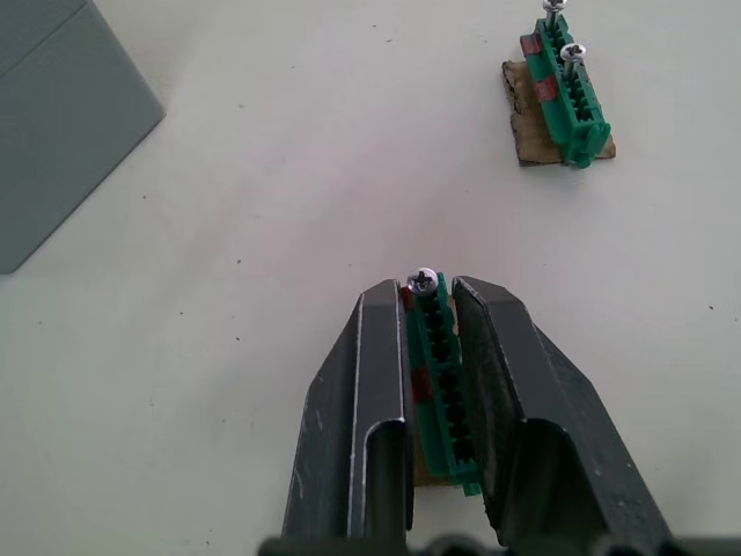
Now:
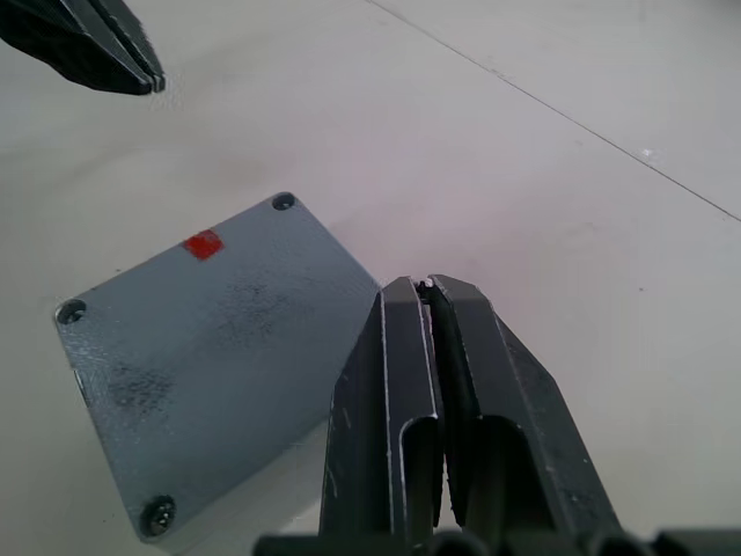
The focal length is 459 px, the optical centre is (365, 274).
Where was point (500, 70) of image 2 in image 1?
out of view
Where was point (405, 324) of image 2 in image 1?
on the gripper
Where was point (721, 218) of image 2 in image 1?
out of view
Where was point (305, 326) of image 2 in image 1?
out of view
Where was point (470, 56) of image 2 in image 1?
out of view
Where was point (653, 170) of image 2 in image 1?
out of view
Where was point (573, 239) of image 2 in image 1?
out of view
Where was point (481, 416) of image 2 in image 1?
on the gripper
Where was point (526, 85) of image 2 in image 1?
out of view
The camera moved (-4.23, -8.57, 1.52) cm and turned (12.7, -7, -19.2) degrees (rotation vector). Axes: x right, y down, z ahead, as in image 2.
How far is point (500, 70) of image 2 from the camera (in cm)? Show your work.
Same point in image 1: out of view, so can't triangulate
Depth ≈ 30.4 cm
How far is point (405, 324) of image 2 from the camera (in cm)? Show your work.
Same point in image 1: it moves with the camera, so can't triangulate
Depth ≈ 7.7 cm
